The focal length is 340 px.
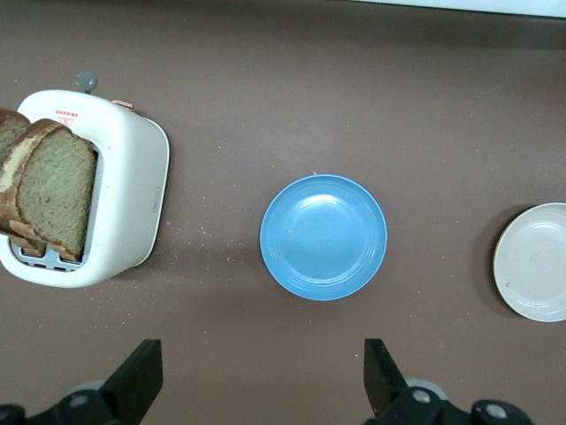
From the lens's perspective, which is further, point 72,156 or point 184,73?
point 184,73

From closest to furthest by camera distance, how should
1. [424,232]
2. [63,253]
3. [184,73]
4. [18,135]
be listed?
[18,135], [63,253], [184,73], [424,232]

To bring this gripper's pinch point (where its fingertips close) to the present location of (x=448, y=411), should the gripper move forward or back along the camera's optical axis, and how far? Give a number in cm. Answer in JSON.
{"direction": "back", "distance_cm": 6.4}

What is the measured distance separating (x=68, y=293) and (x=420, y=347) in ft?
1.93

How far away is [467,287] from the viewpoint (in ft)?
1.88

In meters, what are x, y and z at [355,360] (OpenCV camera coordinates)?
(0.117, 0.243, 0.576)

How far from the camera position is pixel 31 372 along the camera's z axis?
1.818ft

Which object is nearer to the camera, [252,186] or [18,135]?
[18,135]

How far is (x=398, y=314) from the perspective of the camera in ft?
1.88

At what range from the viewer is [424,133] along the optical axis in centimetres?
55.2

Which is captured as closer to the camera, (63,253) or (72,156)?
(72,156)

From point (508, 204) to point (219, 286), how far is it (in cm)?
49.6

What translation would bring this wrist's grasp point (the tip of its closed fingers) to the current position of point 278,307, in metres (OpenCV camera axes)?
(-0.003, 0.088, 0.400)

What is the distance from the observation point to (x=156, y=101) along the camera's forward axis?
1.743 feet

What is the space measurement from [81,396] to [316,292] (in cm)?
46.0

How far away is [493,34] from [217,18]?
44.1 cm

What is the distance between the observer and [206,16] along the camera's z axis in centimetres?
52.5

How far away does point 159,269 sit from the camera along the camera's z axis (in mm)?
551

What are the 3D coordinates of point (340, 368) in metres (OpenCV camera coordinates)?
(0.093, 0.257, 0.576)

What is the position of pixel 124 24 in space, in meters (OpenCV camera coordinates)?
(-0.248, -0.295, 0.521)

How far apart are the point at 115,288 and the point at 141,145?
261 millimetres

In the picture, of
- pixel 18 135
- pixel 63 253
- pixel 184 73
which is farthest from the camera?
pixel 184 73

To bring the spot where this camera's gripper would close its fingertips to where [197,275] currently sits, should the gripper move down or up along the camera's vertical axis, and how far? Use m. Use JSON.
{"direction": "down", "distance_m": 0.034}

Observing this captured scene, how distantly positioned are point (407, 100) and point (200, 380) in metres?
0.57

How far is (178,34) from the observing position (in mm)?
525

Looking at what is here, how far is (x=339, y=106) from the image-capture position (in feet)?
1.78

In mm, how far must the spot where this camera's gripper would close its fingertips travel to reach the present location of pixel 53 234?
287
